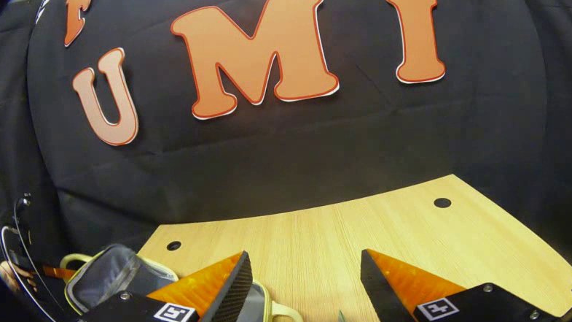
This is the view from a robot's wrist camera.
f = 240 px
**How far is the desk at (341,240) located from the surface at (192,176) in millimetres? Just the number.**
458

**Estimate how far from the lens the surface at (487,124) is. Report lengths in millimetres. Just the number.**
562

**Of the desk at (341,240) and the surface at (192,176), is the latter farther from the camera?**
Yes.

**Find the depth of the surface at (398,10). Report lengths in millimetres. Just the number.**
405

